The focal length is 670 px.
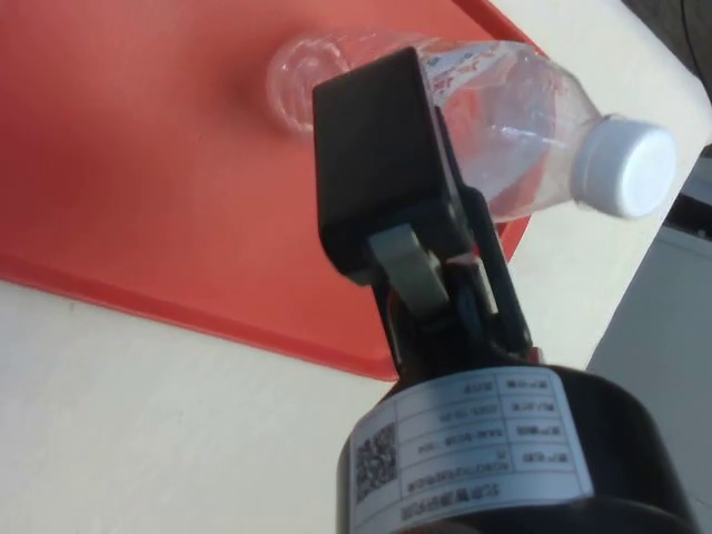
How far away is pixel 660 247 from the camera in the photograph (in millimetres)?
1281

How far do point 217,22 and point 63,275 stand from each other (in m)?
0.152

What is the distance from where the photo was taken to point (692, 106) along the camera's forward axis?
60.3cm

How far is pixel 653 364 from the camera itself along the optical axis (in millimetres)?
1230

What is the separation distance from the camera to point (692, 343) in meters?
1.186

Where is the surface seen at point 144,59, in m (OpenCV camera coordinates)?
(-0.106, -0.109, 0.337)

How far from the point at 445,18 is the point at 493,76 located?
0.725 ft

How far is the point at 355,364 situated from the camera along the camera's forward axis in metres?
0.484

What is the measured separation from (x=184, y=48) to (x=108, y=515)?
0.933 ft

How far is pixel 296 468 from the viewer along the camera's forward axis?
50.1 cm

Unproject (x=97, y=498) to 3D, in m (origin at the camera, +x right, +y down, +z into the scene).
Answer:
(-0.159, 0.134, 0.416)

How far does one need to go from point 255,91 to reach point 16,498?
0.267 m

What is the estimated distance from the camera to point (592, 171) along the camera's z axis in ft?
0.708

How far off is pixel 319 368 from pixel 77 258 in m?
0.187

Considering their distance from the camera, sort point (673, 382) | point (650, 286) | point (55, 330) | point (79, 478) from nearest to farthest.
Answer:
point (55, 330) < point (79, 478) < point (673, 382) < point (650, 286)

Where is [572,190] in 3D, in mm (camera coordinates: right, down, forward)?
(72, -30, 228)

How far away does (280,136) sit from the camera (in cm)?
39.4

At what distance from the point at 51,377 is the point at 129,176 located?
0.390 feet

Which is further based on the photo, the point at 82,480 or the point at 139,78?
the point at 82,480

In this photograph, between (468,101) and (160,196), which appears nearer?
(468,101)

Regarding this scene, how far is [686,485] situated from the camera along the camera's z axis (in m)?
1.126

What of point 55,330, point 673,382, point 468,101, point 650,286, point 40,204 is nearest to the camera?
point 468,101

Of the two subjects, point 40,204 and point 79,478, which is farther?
point 79,478
